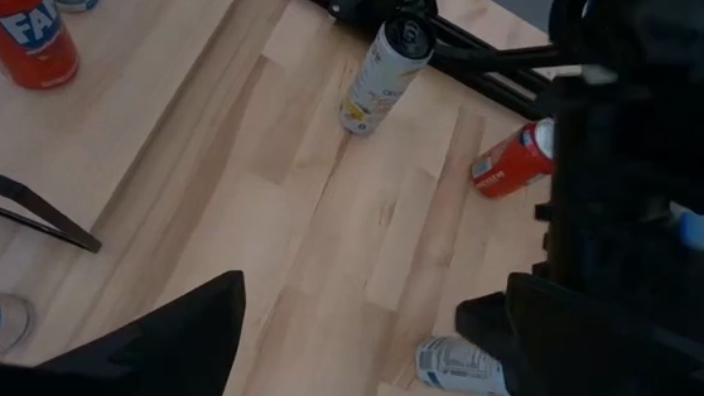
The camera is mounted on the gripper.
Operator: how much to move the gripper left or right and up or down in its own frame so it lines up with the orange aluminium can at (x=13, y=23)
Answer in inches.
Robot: left by 10.3; up by 3.7
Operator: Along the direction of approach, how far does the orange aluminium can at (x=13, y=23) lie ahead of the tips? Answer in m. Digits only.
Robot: 0.237
